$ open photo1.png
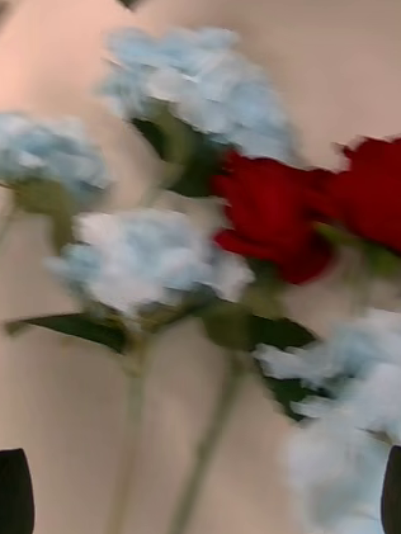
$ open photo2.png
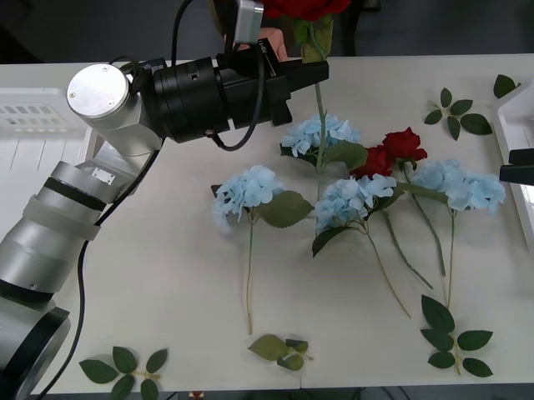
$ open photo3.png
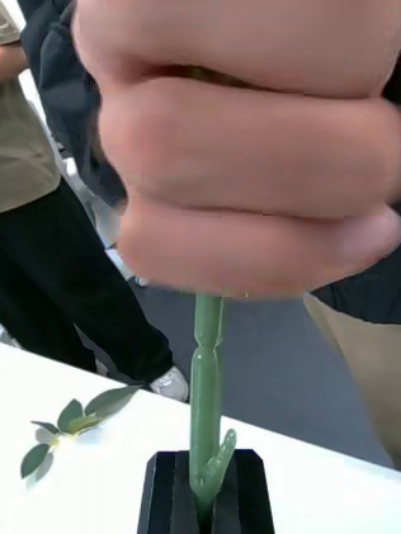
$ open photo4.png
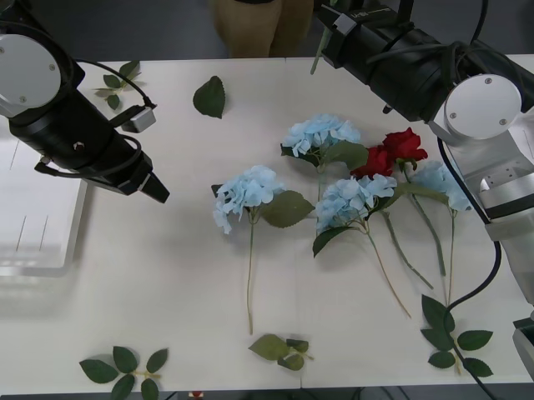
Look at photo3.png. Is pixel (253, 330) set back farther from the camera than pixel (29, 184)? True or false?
true
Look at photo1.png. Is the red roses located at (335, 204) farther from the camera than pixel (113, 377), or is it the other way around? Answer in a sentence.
Of the red roses located at (335, 204) and pixel (113, 377), the one sitting further away is pixel (113, 377).
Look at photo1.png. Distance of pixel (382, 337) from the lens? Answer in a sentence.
The camera sees pixel (382, 337) at a depth of 22.6 cm.
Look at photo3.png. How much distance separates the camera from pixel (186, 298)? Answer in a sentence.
Along the camera's viewing axis, pixel (186, 298) is 217.9 cm out.
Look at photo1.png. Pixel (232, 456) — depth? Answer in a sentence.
Measured from the camera, pixel (232, 456) is 33.0 cm away.
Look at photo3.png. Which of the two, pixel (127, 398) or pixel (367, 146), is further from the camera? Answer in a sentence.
Looking at pixel (127, 398) and pixel (367, 146), the one further back is pixel (127, 398).
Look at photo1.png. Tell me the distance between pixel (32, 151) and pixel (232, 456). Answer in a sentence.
Measured in 3D, the distance from pixel (32, 151) to pixel (232, 456) is 30.3 cm.
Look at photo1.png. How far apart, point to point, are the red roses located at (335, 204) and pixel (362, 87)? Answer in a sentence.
Taking depth into account, the red roses located at (335, 204) and pixel (362, 87) are 13.7 cm apart.
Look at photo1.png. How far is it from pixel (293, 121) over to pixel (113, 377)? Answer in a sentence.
A string stretched from pixel (293, 121) to pixel (113, 377) would measure 24.5 cm.
